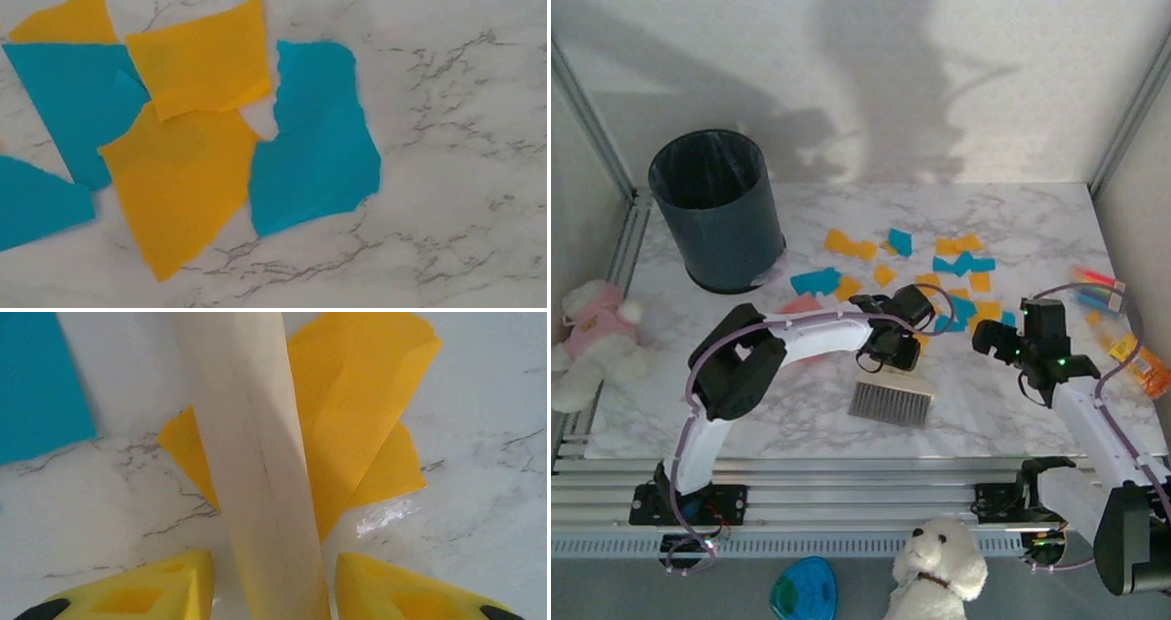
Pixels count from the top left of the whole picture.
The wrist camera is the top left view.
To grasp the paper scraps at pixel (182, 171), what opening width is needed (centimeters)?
6.2

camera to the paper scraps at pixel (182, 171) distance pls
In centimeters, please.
19.4

